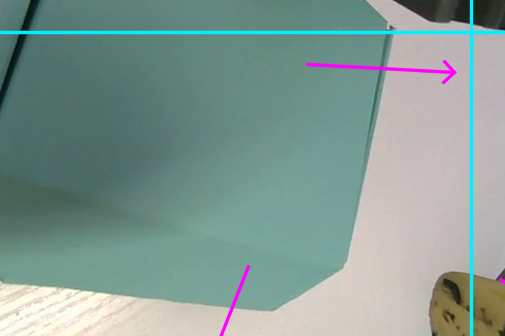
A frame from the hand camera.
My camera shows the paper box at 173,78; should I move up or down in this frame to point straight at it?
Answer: up
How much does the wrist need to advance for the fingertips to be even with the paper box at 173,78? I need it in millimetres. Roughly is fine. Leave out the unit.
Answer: 55
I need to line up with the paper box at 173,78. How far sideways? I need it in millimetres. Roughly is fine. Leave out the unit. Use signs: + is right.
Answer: -8
